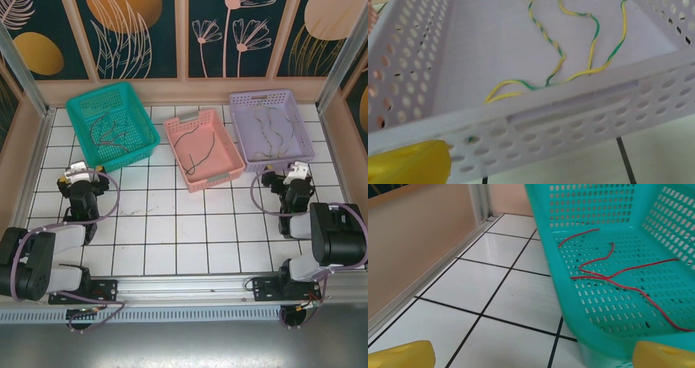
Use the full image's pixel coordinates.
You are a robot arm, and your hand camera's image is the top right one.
the lilac basket at (621, 101) left/right from fingers: right by 1.1 in
the lilac basket at (621, 101) forward distance from tips along the tool axis: 2.3 in
